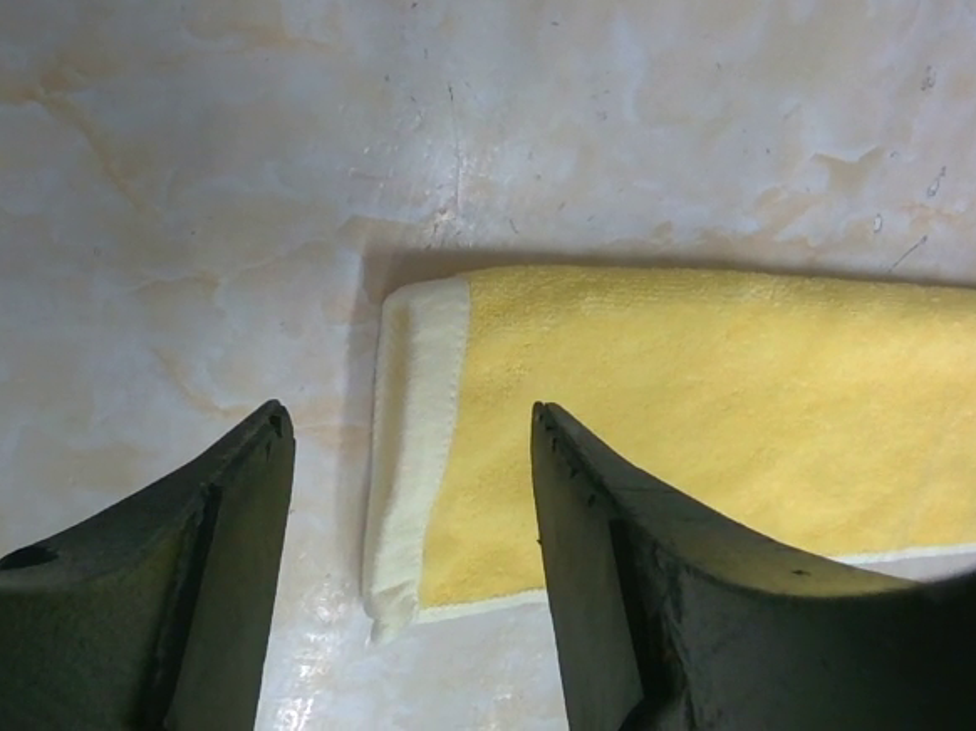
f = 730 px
- the towel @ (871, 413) forward separation from the jaw tips along the approach axis: 0.068 m
- the towel horizontal side vs hand: right
